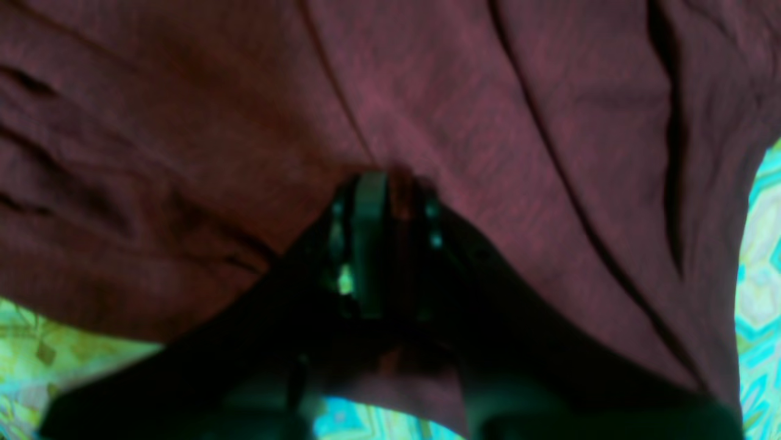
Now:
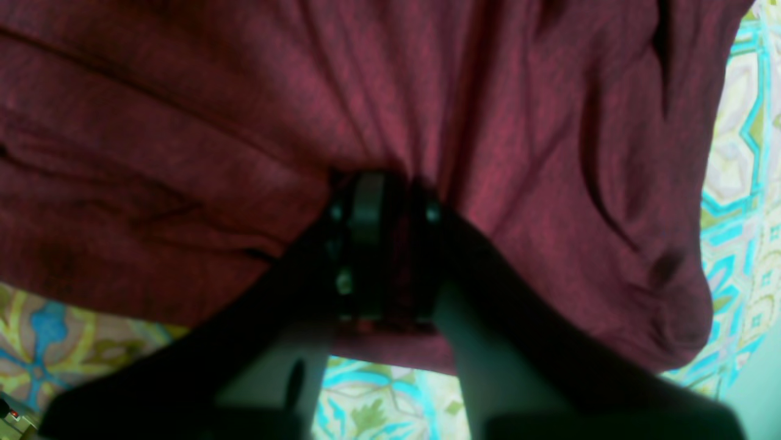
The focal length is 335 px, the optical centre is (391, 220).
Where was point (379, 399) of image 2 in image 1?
out of view
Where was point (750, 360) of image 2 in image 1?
out of view
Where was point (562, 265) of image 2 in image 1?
hidden
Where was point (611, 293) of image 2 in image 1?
hidden
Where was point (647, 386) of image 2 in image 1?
on the gripper
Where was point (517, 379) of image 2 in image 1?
on the gripper
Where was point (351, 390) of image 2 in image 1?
out of view
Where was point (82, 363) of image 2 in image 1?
out of view
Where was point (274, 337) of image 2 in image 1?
on the gripper
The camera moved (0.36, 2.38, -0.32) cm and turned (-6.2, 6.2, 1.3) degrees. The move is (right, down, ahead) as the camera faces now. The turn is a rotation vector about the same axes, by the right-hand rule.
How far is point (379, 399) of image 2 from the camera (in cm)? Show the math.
In image 1: out of view, so can't triangulate
Depth by eye ≈ 14.7 cm
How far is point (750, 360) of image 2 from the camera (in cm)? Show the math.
In image 1: out of view, so can't triangulate
Depth by eye ≈ 19.6 cm
